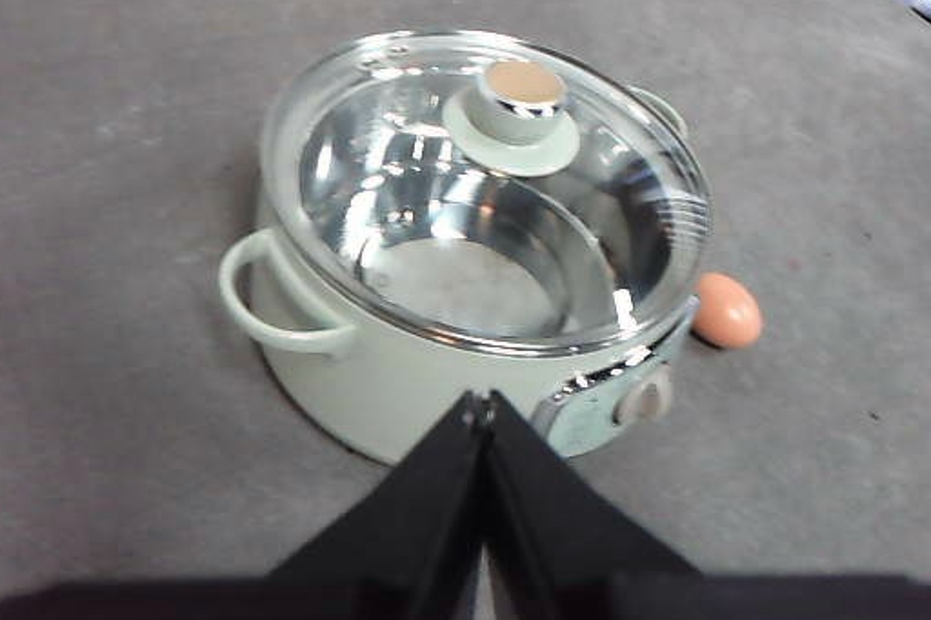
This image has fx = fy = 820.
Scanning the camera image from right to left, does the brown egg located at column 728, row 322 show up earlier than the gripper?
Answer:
Yes.
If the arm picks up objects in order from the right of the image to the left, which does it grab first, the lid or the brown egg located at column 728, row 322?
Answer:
The brown egg.
